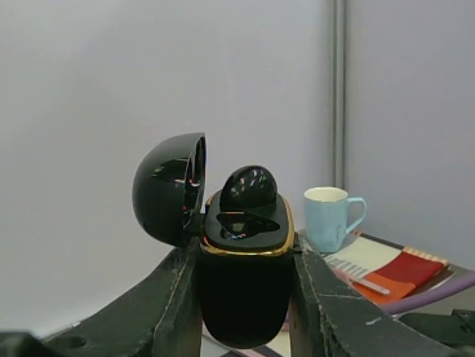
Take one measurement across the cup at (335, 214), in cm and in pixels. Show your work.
Physical size ≈ 12.2 cm
Edges: (335, 188), (335, 251)
Size in the image = 251 - 188 = 63 px
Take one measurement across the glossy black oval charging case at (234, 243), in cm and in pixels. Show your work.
Physical size ≈ 5.4 cm
Edges: (167, 140), (283, 318)
Size in the image = sqrt((283 - 167)^2 + (318 - 140)^2) = 212 px
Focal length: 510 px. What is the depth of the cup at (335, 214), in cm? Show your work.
Depth = focal length * physical size / size in the image = 510 * 12.2 / 63 = 98.8 cm
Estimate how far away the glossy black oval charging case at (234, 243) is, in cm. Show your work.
Depth = focal length * physical size / size in the image = 510 * 5.4 / 212 = 13.0 cm
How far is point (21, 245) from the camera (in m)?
0.731
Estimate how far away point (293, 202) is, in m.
1.085
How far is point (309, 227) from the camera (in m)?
0.968
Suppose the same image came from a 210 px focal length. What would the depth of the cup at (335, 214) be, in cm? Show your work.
Depth = focal length * physical size / size in the image = 210 * 12.2 / 63 = 40.7 cm
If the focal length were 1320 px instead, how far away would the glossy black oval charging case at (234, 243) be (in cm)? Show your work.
Depth = focal length * physical size / size in the image = 1320 * 5.4 / 212 = 33.6 cm
